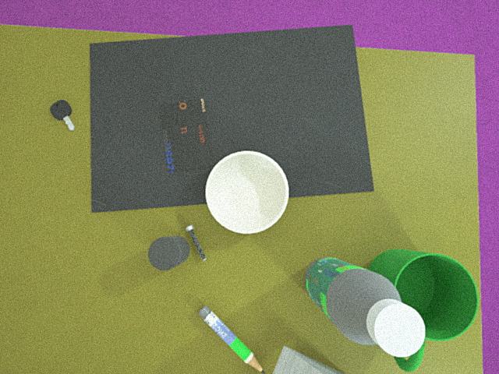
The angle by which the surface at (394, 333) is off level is 0 deg.
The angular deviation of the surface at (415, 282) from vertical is 90 deg.
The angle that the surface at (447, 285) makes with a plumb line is 0 deg.
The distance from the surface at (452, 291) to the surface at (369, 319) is 0.185 meters.
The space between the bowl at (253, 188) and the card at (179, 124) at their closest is 0.021 meters.
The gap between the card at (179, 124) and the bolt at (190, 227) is 0.065 meters.
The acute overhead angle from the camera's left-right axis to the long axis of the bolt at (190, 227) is 63 deg.
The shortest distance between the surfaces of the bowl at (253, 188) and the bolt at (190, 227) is 0.035 meters.
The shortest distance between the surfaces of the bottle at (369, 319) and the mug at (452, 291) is 0.016 meters.
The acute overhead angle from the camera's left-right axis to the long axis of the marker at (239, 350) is 44 deg.
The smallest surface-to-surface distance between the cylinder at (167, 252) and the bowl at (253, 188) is 0.044 meters.
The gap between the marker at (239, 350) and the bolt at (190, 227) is 0.049 meters.
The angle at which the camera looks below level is 83 deg.
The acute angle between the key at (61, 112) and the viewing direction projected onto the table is 33 deg.
